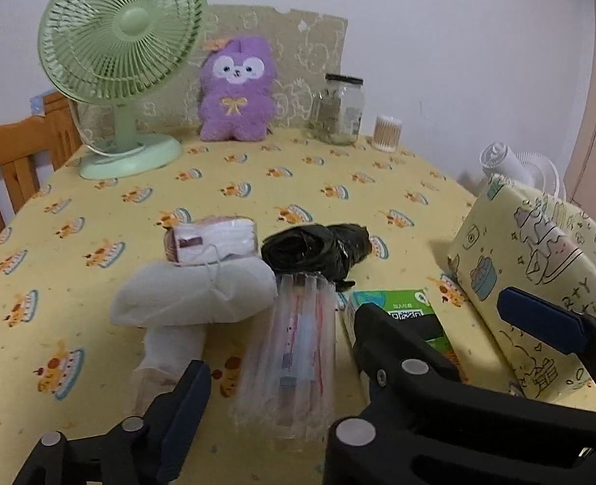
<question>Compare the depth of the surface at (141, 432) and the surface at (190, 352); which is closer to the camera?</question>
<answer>the surface at (141, 432)</answer>
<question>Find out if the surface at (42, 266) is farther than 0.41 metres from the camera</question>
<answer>no</answer>
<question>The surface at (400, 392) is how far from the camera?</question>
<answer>around 0.057 metres</answer>
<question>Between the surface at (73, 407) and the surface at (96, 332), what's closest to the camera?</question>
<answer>the surface at (73, 407)</answer>
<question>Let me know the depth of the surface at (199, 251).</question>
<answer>around 0.163 metres</answer>
